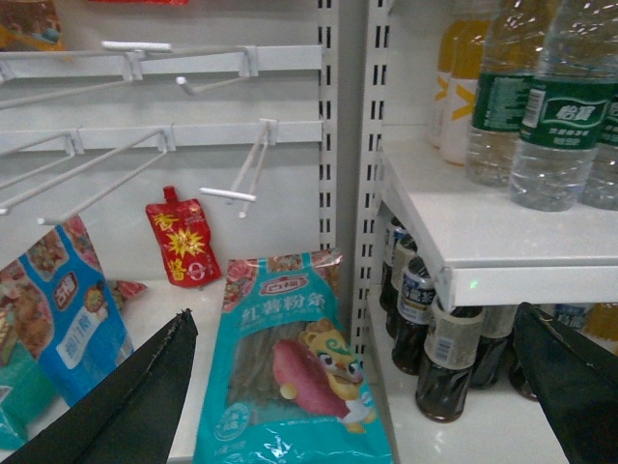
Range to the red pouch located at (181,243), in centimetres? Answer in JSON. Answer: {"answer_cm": 64.3}
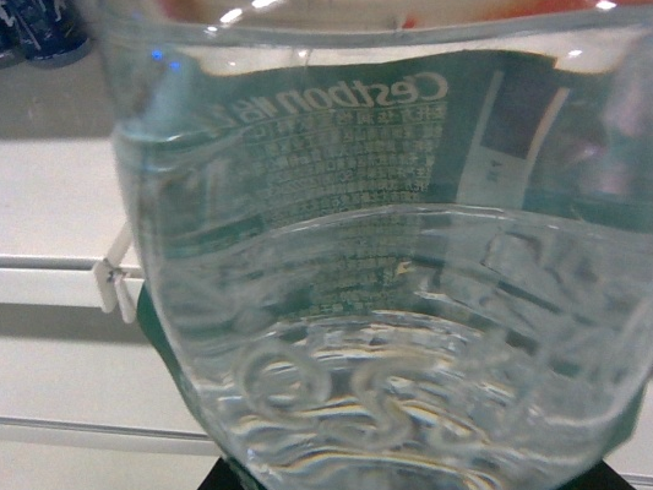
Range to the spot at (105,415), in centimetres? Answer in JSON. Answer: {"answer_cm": 56.2}
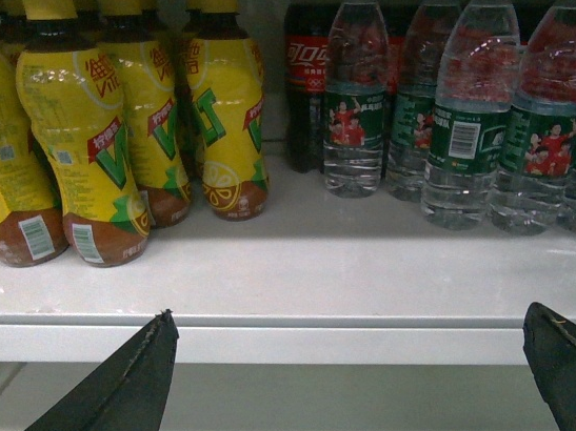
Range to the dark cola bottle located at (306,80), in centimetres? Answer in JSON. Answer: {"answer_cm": 47.3}
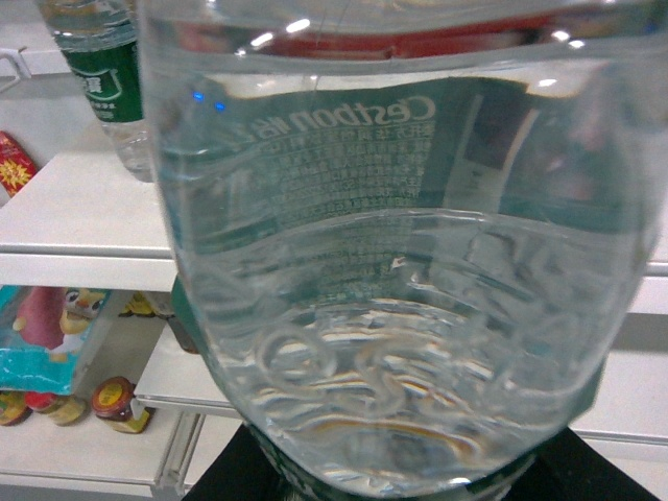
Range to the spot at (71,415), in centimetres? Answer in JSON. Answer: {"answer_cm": 76.3}
